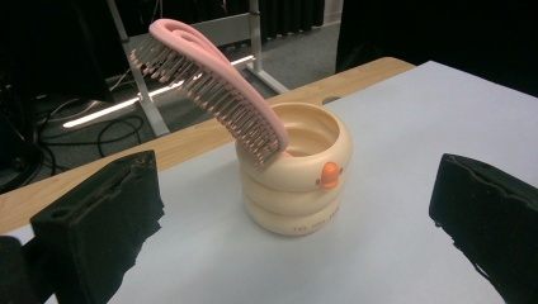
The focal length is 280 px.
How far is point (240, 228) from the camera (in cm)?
27.8
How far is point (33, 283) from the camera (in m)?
0.050
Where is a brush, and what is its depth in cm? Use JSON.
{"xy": [177, 56], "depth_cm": 13.8}
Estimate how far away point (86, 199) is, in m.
0.058
